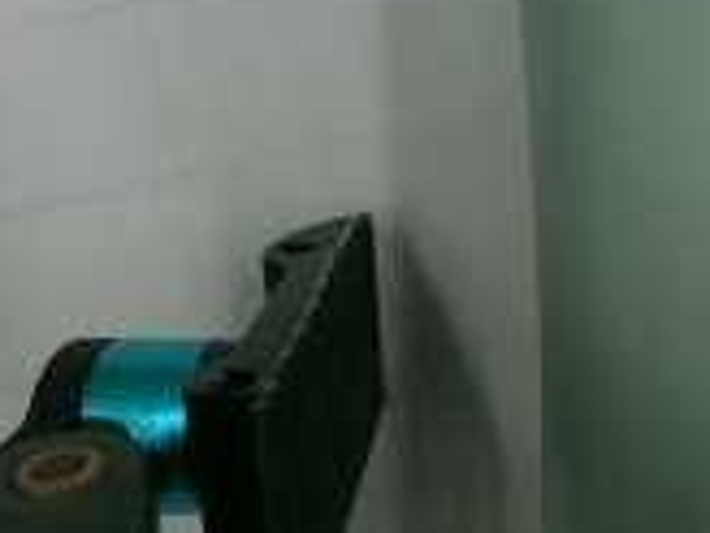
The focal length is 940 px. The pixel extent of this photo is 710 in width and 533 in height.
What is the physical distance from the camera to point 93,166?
0.11 m

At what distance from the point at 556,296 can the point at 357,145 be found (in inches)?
1.44

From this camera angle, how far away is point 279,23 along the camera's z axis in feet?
0.35

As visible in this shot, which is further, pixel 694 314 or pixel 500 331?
pixel 500 331

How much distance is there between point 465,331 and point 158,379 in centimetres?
4.0

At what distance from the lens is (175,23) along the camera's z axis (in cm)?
11.0

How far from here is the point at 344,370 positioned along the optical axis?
8.2cm

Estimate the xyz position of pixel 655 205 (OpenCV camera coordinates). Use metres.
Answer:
(0.027, -0.005, 0.080)

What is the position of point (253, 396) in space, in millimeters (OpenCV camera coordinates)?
(-6, 8, 64)

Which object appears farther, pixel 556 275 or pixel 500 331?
pixel 500 331

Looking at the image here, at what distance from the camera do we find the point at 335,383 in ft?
0.26

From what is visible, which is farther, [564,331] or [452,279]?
[452,279]

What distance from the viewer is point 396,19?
105mm

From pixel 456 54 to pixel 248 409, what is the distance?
55 mm

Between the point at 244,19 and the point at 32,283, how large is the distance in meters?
0.04

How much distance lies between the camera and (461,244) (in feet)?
0.35

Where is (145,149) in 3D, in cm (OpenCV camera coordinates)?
(-2.3, -1.3, 11.2)

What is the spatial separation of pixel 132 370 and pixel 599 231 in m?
0.04

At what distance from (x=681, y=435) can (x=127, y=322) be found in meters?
0.06

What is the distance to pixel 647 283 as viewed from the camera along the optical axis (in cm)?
8.1

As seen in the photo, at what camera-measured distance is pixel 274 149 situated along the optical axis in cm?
10.9
